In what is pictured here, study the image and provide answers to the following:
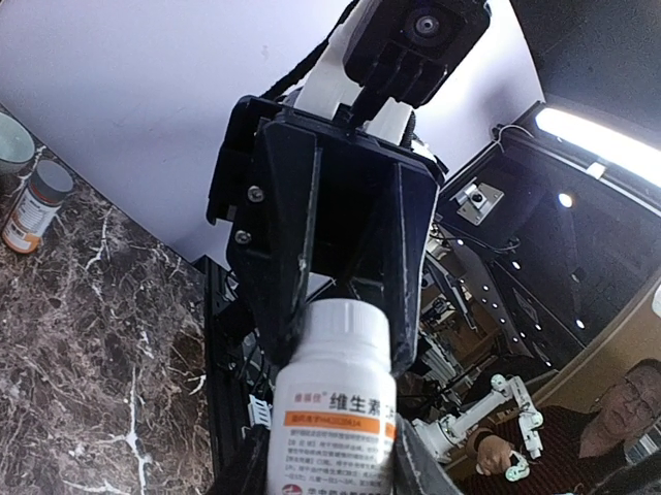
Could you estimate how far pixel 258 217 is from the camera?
0.439 feet

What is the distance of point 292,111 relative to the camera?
5.54 inches

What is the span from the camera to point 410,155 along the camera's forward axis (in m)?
0.15

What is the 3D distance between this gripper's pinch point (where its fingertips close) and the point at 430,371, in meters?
4.49

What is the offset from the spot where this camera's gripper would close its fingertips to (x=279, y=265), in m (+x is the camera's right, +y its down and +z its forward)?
(-0.014, -0.050, 0.002)

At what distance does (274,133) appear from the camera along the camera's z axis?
118 mm

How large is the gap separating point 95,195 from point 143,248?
0.13m

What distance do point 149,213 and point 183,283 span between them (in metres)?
0.18

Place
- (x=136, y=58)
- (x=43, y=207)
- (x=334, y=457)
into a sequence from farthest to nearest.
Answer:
1. (x=136, y=58)
2. (x=43, y=207)
3. (x=334, y=457)

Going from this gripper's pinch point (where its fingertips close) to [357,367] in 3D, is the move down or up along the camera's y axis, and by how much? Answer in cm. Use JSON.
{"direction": "up", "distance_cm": 2.6}

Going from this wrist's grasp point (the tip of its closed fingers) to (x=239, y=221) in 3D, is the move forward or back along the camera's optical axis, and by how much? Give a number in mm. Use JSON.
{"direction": "forward", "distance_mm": 45}

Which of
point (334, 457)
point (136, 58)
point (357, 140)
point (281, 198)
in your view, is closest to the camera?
point (334, 457)

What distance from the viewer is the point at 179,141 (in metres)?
0.62

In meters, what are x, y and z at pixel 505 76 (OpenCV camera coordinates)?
(0.449, -0.421, 0.717)

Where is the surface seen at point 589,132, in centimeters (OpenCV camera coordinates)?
(52.6, -22.9, 53.4)

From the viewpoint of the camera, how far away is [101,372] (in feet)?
1.07

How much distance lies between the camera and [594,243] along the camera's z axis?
3066 millimetres

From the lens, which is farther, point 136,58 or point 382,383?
point 136,58

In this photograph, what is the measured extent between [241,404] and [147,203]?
43.7 cm

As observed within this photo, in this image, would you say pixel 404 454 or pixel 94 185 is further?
pixel 94 185

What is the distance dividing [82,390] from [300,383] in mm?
340

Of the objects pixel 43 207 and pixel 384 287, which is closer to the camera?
pixel 384 287

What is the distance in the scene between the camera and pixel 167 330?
1.584 feet

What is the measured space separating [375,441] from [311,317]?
36mm

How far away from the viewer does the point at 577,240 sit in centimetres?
333.0

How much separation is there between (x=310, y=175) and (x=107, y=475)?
1.092 ft

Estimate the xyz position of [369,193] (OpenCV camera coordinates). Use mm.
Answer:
(20, -23, 146)
